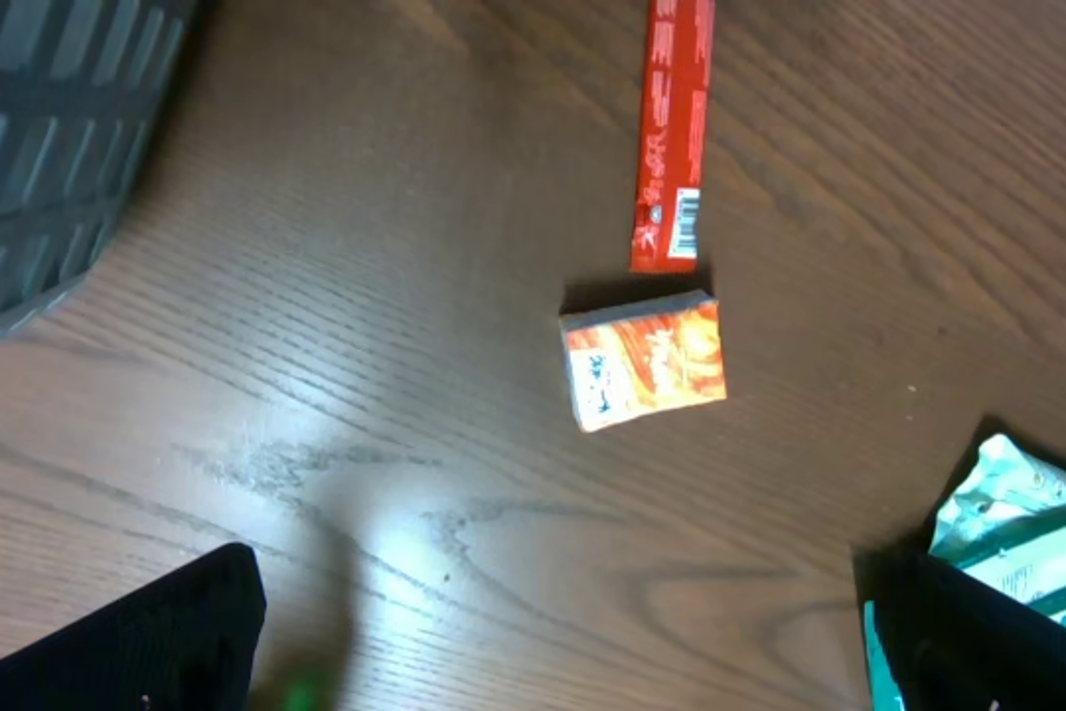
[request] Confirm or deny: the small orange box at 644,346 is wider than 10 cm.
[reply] no
